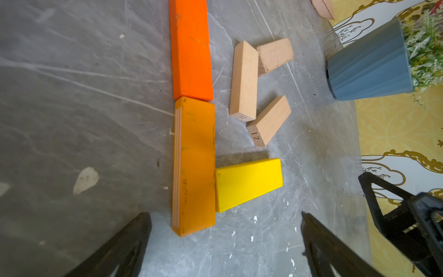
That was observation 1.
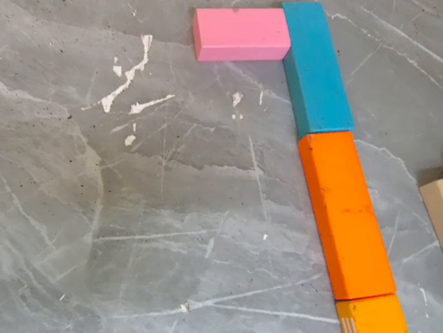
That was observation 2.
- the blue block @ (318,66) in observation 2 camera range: 0.25 meters
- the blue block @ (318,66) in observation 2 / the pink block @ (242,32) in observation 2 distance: 0.05 meters
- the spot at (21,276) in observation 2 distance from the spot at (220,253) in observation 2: 0.11 meters
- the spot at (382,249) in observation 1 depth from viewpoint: 0.45 meters
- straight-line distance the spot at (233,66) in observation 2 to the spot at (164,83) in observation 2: 0.05 meters
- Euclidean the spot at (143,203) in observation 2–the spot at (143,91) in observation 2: 0.07 meters
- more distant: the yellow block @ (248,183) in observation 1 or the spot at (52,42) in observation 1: The yellow block @ (248,183) in observation 1
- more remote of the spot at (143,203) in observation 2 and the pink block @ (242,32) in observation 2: The pink block @ (242,32) in observation 2
